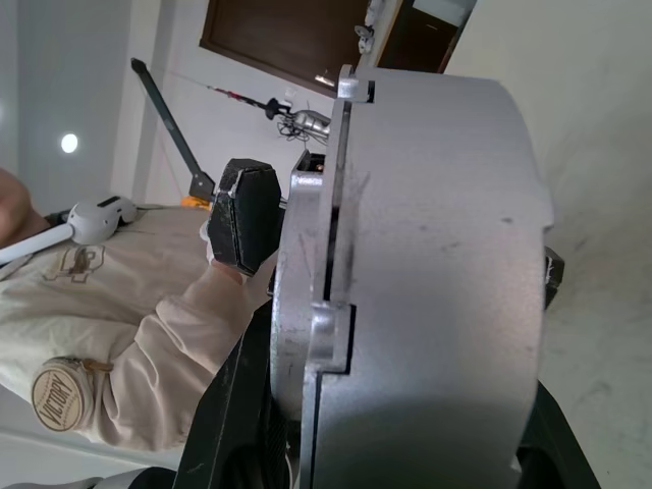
Q1. Looking at this photo, what's the depth of point (462, 97) (inches)? Just the number.
A1. 2.6

Q2. Is point (409, 182) more in the foreground than point (40, 360)? Reply YES or NO.
A2. YES

Q3. Find the distance between the cream jacket located at (112, 347) and the camera. Measure in inches. Just the number.
A3. 21.5

Q4. Depth of point (591, 163) from the viewer (inches)? Just the number.
A4. 8.8

Q5. Estimate the depth separation of point (94, 429) relative to point (602, 423). Measure in inches. Just the number.
A5. 13.3

Q6. How far does the camera sit from point (433, 329) (inches)? Just the number.
A6. 2.2

